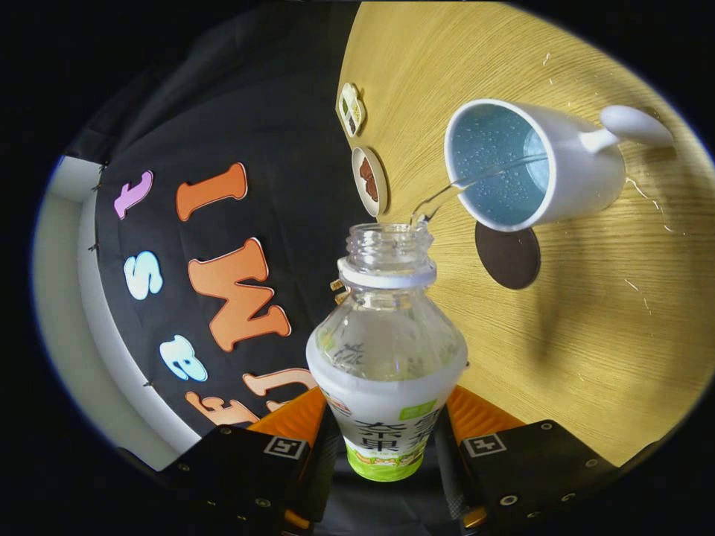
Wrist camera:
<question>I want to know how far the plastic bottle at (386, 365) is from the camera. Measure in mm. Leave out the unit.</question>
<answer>74</answer>
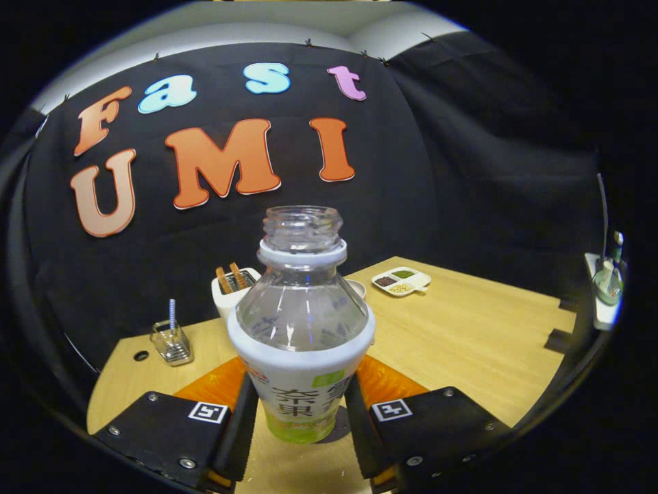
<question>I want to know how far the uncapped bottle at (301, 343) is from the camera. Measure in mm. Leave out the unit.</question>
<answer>72</answer>
